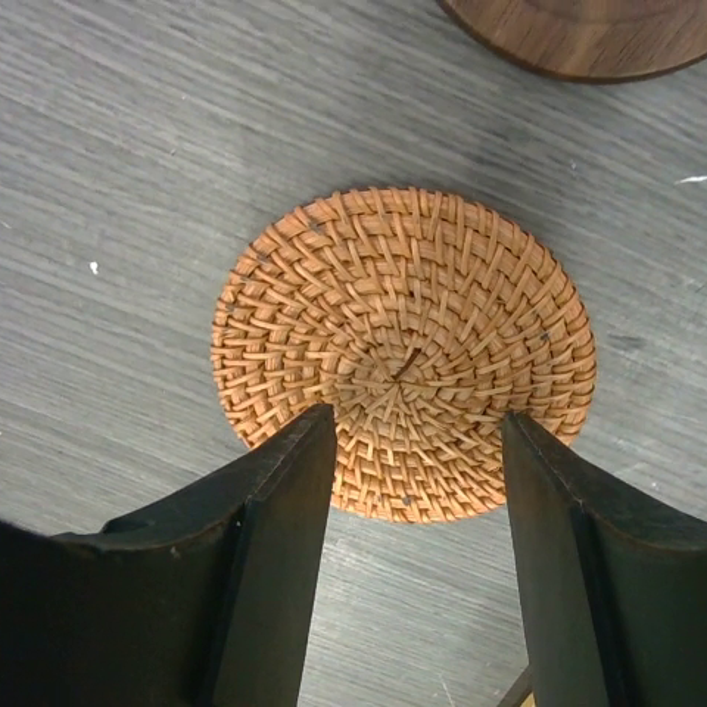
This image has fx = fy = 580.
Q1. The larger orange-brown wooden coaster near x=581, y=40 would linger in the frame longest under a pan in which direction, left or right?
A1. right

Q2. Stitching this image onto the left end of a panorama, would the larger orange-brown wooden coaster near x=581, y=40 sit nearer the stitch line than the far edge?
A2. yes

